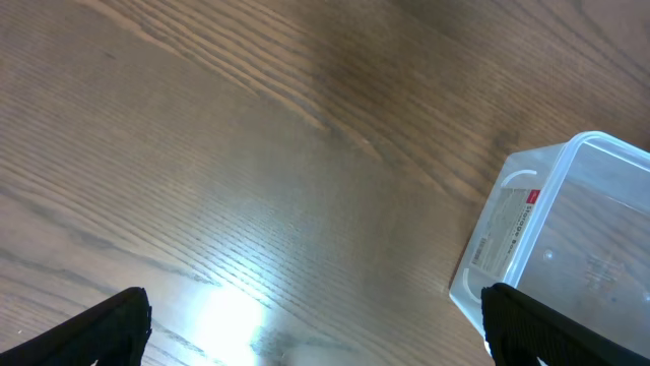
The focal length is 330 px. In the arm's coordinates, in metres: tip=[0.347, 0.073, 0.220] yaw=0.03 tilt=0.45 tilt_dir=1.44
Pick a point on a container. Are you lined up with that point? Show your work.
Container: pixel (559, 244)
Going straight down, the gripper lands at: (307, 215)
Error right in the picture ≈ 0.263 m
Error up in the picture ≈ -0.029 m
Picture right, in the arm's axes = (cos(yaw), sin(yaw)) = (cos(0.03), sin(0.03)) = (1.000, 0.030)
Picture up, in the arm's axes = (-sin(yaw), cos(yaw)) = (-0.030, 1.000)
Move = error right × picture right + error up × picture up = 0.263 × (1.000, 0.030) + (-0.029) × (-0.030, 1.000) = (0.264, -0.021) m
Target = tip + move = (0.347, 0.073) + (0.264, -0.021) = (0.611, 0.052) m
Distance to move = √(0.264² + (-0.021)²) = 0.265 m
Lined up (within 0.02 m)? 0.265 ≥ 0.02, so no
